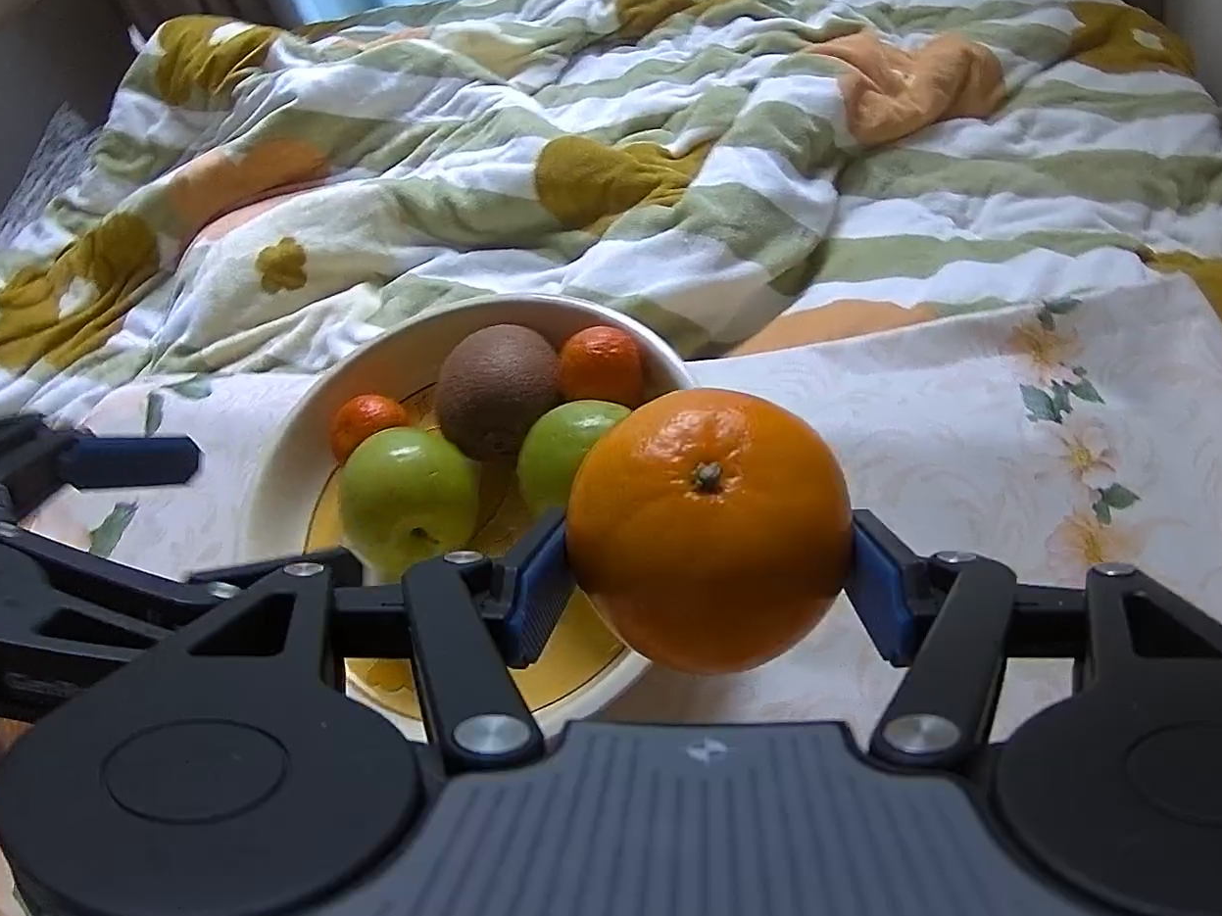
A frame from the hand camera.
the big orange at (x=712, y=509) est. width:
0.047 m
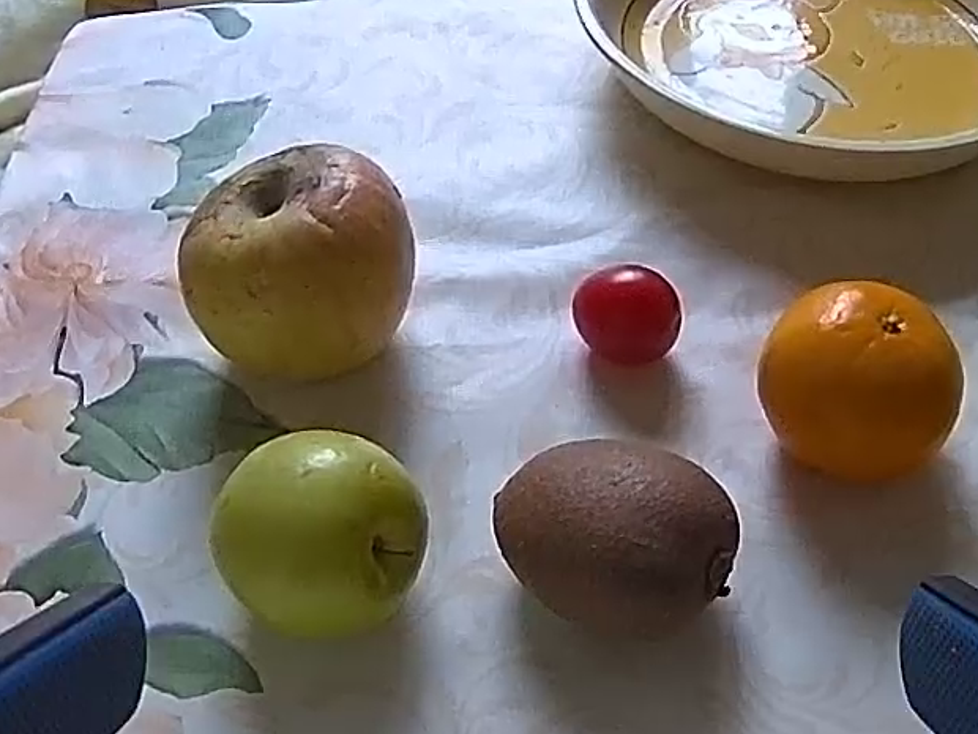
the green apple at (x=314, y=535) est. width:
0.051 m
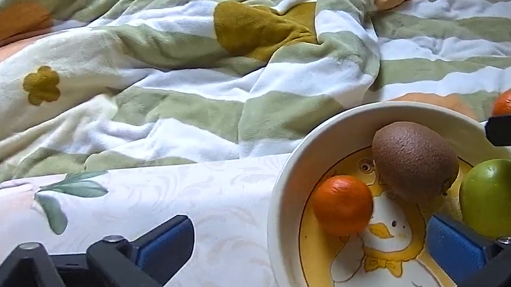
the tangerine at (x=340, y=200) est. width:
0.035 m
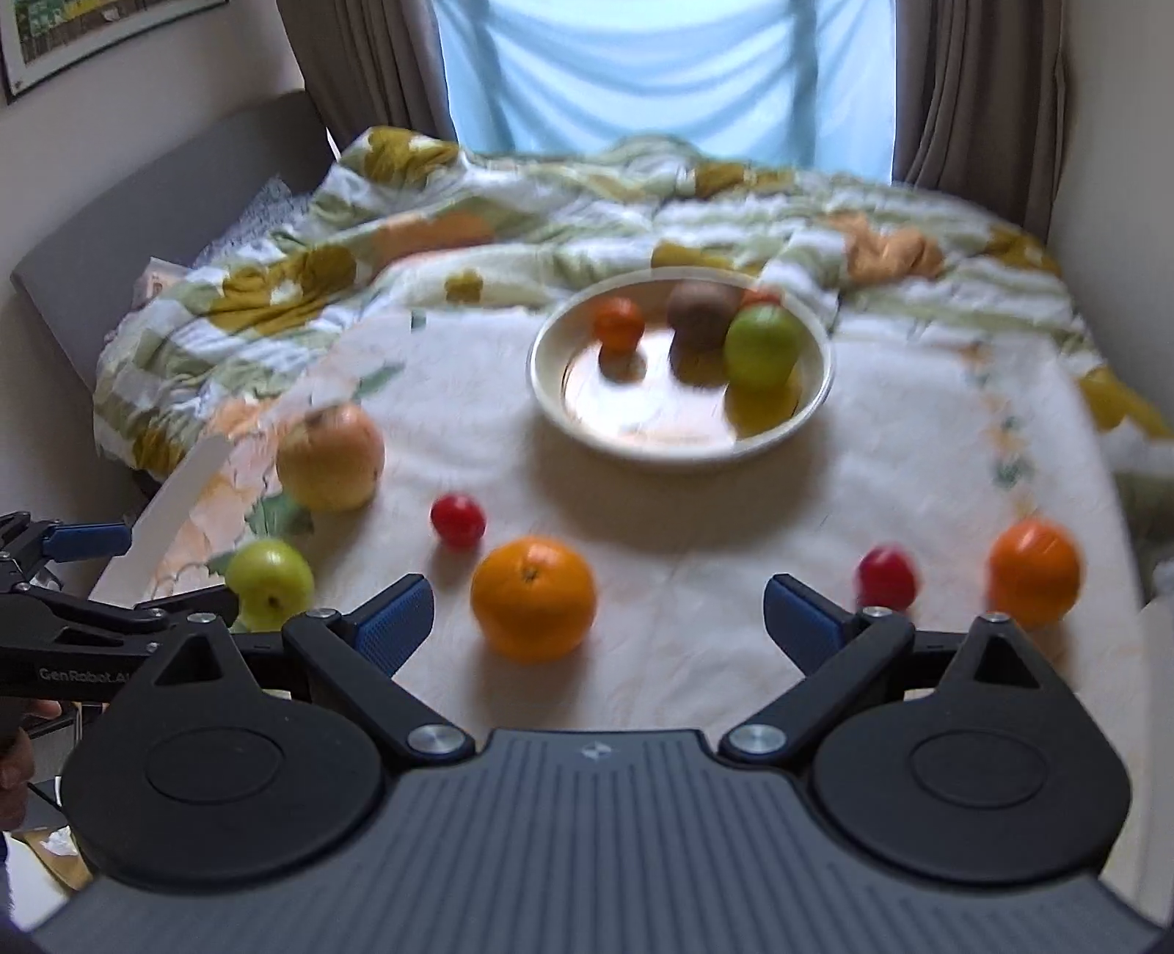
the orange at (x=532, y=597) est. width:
0.055 m
